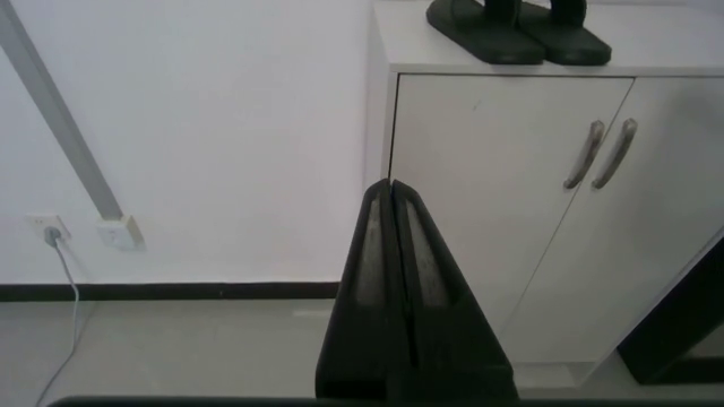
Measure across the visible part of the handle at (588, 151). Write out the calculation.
Actual span ≈ 7.7 cm
Endpoints: (571, 188), (602, 122)
Span in the image = √((602 − 571)² + (188 − 122)²) = 73 px
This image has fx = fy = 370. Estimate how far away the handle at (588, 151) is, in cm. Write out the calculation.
Depth = focal length × actual span / span in the image = 370 × 7.7 / 73 = 39.0 cm
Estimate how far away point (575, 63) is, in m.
0.329
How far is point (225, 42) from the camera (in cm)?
54.8
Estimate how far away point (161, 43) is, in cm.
54.5
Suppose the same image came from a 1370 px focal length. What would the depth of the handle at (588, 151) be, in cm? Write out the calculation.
Depth = focal length × actual span / span in the image = 1370 × 7.7 / 73 = 144.5 cm
